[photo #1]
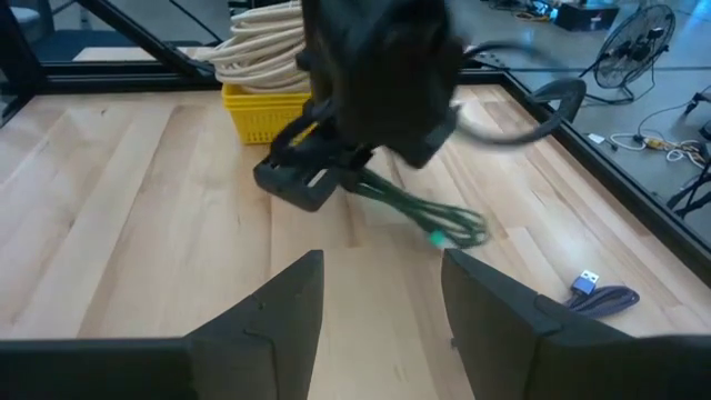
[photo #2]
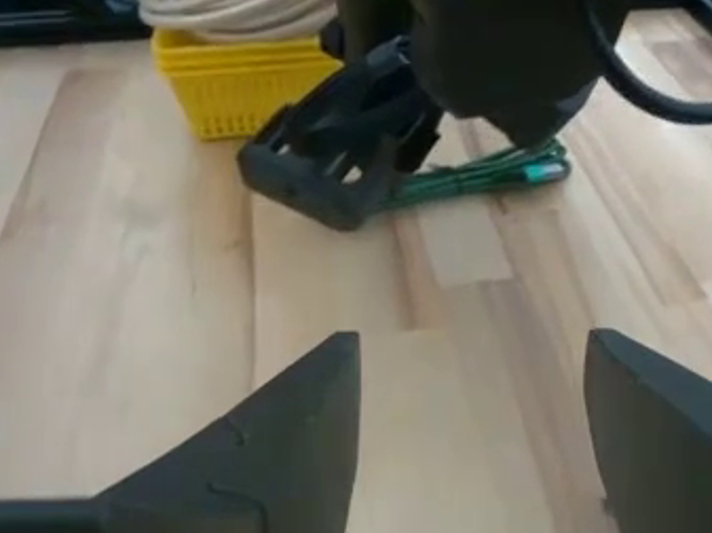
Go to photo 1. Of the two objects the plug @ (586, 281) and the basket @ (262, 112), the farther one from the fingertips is the basket.
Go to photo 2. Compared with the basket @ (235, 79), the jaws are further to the right in the image.
